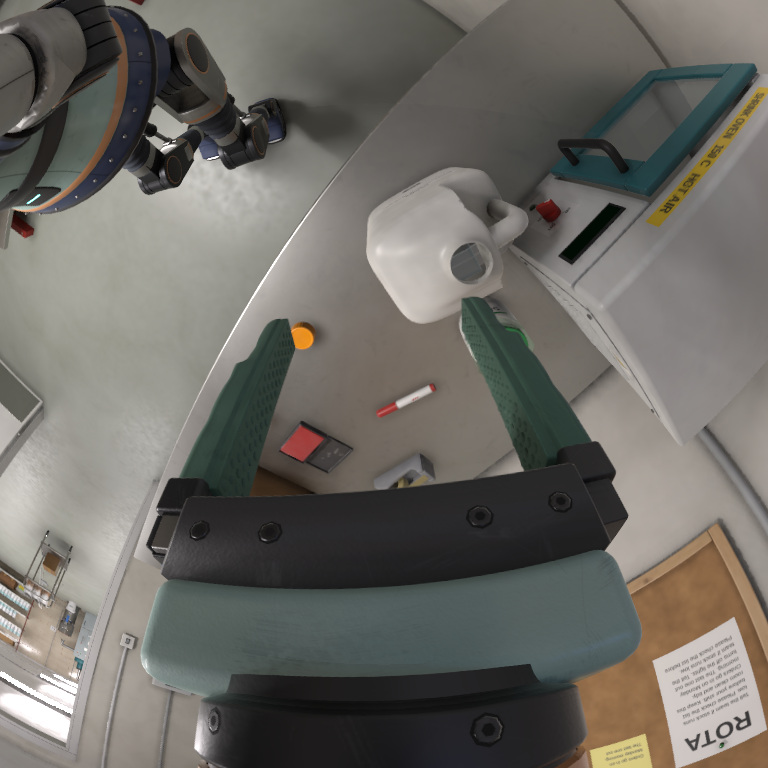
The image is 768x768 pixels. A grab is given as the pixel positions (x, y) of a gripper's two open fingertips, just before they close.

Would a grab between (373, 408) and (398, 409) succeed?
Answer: Yes

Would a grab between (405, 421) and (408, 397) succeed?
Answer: No

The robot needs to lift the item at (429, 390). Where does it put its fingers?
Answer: [[389, 394], [420, 403]]

